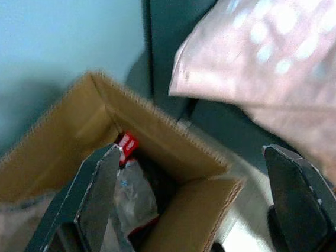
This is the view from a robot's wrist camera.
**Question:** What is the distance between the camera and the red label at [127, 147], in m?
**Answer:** 0.518 m

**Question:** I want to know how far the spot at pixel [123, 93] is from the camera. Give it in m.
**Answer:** 0.344 m

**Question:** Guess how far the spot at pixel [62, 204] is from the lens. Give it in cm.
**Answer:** 7.2 cm

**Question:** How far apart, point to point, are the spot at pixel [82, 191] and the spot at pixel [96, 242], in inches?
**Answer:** 0.8 in

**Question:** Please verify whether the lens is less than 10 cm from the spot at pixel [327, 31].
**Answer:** No

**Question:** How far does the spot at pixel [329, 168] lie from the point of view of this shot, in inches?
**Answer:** 16.5 in

